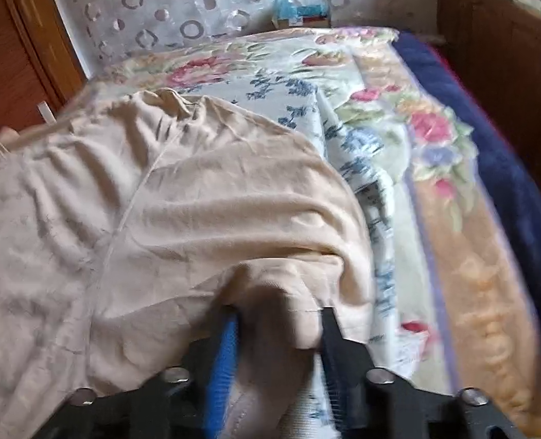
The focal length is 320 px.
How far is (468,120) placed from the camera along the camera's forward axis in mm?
532

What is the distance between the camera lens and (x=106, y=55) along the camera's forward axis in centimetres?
181.0

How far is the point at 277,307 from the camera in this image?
0.105 metres

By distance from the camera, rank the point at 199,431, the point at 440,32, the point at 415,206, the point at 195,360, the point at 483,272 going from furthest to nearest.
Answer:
the point at 440,32
the point at 415,206
the point at 483,272
the point at 195,360
the point at 199,431

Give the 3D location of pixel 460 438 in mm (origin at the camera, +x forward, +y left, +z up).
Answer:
(52, -44, -50)

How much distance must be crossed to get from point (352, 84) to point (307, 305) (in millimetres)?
689

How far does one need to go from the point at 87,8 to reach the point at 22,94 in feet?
3.607

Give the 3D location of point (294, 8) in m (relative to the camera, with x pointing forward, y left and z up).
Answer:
(1.396, -0.113, 1.082)

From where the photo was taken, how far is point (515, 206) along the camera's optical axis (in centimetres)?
37.4

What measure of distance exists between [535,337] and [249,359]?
14.25 inches

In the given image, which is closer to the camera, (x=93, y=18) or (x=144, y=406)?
(x=144, y=406)

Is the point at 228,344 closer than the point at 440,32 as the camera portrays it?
Yes

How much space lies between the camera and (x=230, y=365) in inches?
3.52

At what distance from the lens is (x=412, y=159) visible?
485 millimetres

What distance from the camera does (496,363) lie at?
0.858ft

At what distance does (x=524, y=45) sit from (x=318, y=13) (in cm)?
98.2

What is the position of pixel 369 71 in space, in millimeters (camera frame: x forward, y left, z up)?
(713, -241, 368)

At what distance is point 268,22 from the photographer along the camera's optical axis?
124.5 cm

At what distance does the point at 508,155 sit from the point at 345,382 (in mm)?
560

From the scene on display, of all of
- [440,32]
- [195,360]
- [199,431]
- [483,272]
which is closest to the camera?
[199,431]

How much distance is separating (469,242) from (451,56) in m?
1.551

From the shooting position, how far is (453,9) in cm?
127.4
